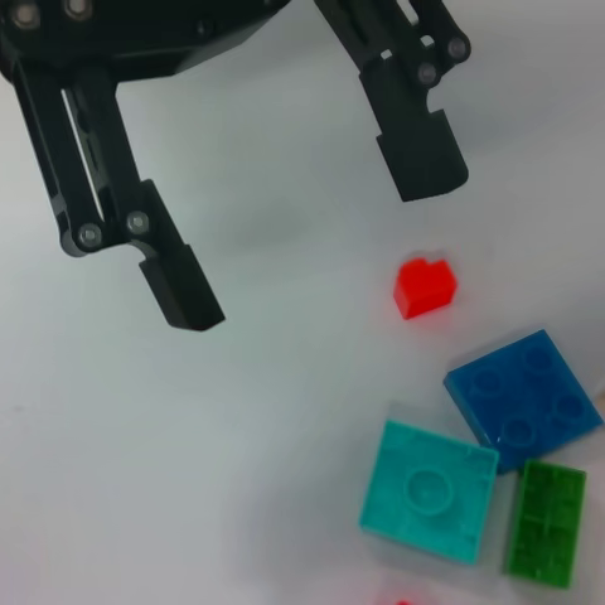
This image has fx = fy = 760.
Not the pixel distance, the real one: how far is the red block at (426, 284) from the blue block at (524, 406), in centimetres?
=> 4.4 centimetres
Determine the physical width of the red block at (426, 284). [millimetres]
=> 18 millimetres
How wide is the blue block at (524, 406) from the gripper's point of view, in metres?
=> 0.032 metres
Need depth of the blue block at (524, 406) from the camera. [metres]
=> 0.218 metres
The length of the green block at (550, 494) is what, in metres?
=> 0.031 metres
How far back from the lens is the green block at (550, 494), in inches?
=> 8.1 inches
